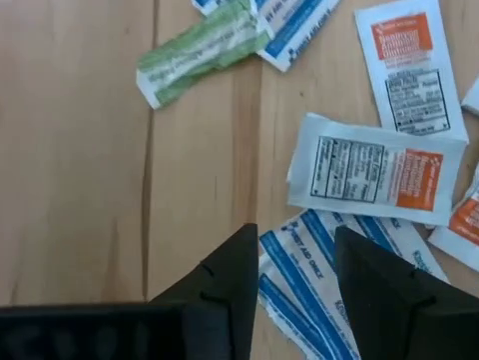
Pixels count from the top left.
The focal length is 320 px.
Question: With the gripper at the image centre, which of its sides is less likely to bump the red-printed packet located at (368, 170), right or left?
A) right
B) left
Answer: B) left

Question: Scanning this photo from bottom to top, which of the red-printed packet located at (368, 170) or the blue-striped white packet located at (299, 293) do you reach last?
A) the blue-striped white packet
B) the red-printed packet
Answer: B) the red-printed packet

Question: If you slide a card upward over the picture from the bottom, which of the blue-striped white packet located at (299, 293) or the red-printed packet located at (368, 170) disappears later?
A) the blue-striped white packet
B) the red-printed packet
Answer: B) the red-printed packet

